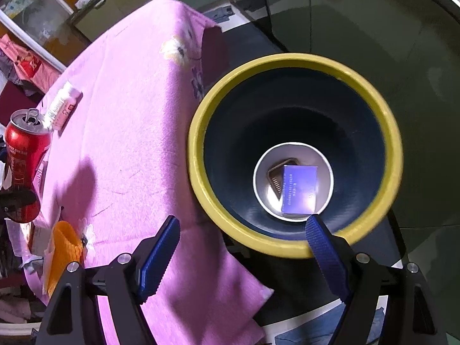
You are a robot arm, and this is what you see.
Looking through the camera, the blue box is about 29.4 cm away.
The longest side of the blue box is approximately 8.1 cm.
